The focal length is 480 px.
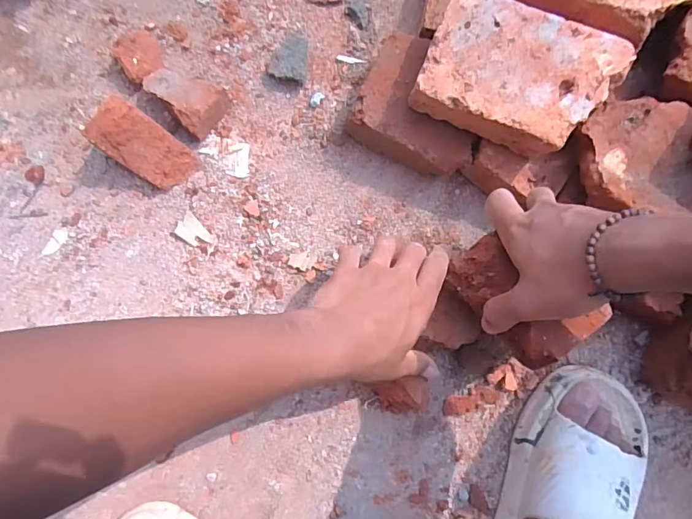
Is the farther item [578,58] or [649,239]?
[578,58]

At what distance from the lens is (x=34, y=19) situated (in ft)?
1.568

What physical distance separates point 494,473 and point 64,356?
1.354 feet

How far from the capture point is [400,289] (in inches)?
14.66

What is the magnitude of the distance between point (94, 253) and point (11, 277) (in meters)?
0.080

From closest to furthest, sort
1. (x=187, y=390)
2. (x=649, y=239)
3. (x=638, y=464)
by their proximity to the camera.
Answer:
(x=187, y=390) → (x=649, y=239) → (x=638, y=464)

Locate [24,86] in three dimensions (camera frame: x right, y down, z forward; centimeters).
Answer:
(-32.1, -17.3, 47.5)

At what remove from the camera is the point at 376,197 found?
49.0cm

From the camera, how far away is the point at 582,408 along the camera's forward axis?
0.442 m

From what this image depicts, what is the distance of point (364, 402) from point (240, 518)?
0.160m

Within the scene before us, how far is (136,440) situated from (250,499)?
11.48 inches

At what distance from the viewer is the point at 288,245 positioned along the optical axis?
47.8 cm

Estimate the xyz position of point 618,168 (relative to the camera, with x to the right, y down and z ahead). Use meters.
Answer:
(0.231, -0.077, 0.402)

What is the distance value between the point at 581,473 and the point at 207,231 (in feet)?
1.333

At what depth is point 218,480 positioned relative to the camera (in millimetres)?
455

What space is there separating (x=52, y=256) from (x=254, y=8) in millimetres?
321

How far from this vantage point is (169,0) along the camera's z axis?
0.487 metres

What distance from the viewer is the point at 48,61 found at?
0.476 metres

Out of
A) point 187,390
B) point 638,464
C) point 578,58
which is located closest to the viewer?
point 187,390

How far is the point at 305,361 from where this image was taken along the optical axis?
0.295 metres

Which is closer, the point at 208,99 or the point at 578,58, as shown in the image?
the point at 578,58

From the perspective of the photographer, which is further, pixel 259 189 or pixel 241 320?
pixel 259 189

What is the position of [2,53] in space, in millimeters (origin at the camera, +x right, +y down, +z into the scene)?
(-342, -206, 473)
